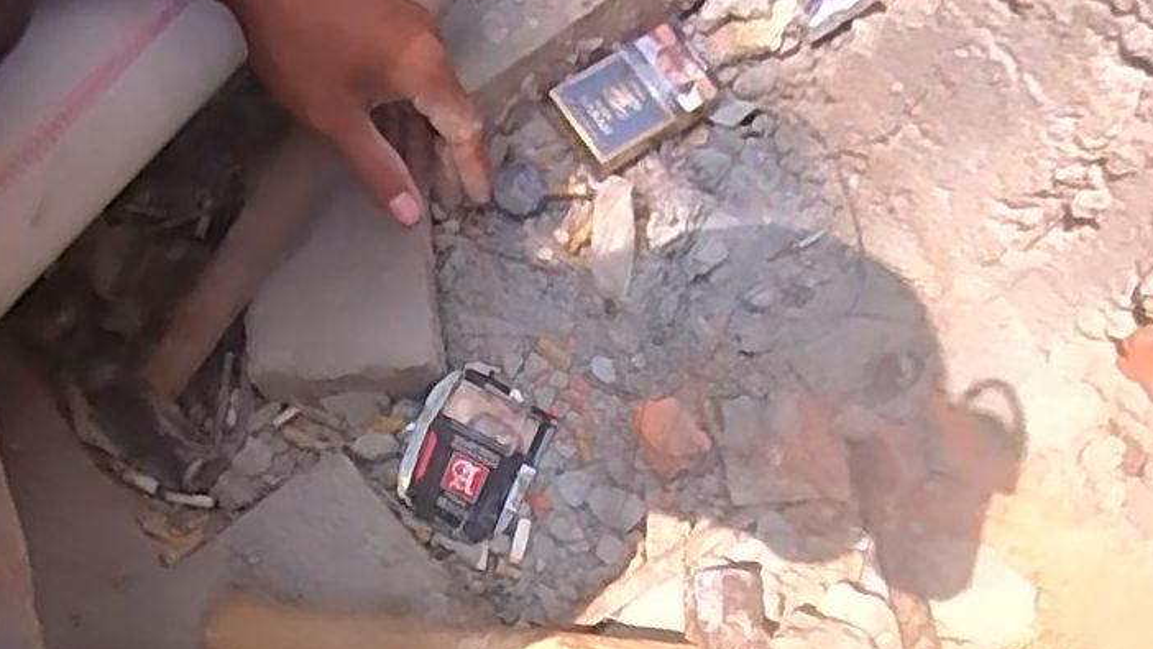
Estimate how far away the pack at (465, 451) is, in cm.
60.2
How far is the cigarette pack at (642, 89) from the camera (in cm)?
64.0
